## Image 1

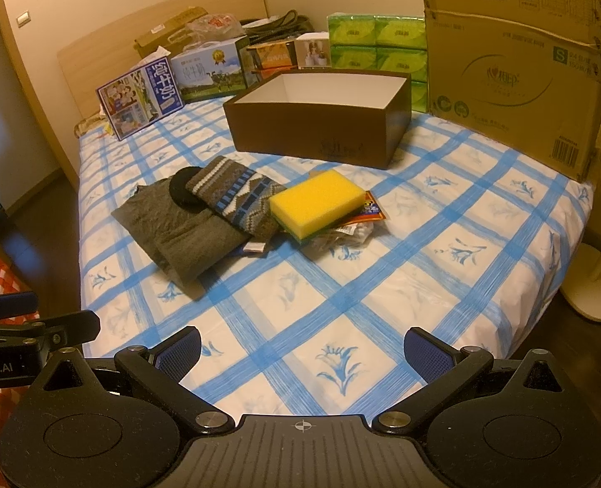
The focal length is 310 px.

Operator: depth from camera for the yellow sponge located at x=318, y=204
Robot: 15.5 in
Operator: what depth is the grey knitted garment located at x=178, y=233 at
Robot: 15.1 in
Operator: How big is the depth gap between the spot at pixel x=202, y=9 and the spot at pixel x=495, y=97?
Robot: 32.3 in
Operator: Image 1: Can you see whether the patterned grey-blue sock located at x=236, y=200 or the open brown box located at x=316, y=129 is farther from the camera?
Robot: the open brown box
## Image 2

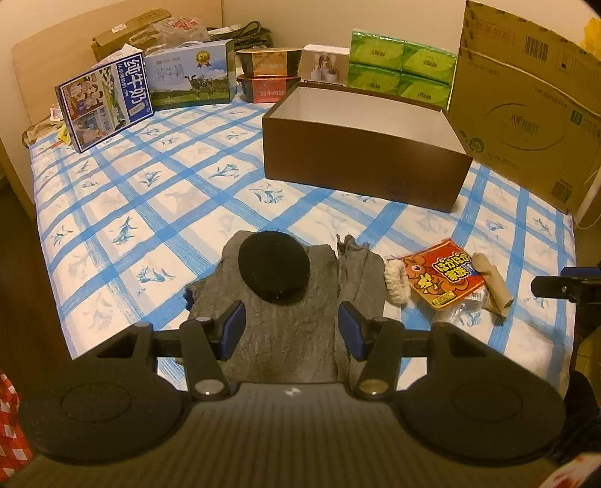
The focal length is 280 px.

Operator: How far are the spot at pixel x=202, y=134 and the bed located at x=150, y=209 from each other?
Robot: 11.4 in
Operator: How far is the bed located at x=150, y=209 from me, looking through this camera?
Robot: 17.1 in
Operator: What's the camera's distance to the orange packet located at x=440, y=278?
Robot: 12.6 in
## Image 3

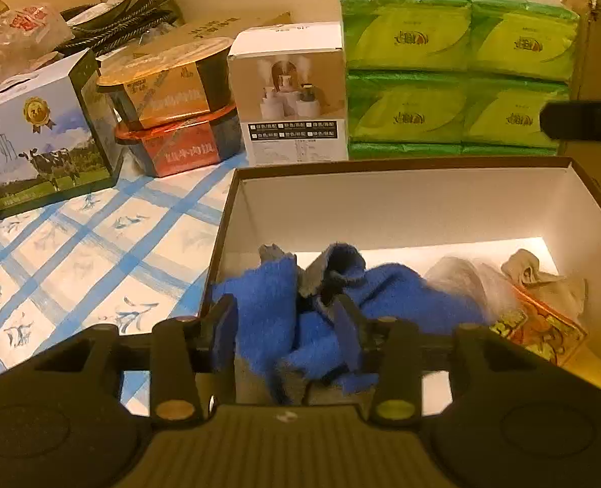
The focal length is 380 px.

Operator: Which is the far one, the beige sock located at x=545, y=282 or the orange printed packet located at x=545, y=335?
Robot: the beige sock
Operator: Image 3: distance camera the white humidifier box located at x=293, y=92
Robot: 16.0 in
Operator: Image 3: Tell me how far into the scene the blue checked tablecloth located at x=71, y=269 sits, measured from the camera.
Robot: 16.8 in
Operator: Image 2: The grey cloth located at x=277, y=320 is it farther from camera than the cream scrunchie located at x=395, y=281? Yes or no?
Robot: no
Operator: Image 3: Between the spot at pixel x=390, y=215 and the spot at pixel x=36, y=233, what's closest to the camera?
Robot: the spot at pixel x=390, y=215
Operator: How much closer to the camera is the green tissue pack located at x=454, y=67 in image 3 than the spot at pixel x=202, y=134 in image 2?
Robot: 11.9 in
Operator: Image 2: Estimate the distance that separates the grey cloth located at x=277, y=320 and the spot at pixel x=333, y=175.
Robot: 11.2 in
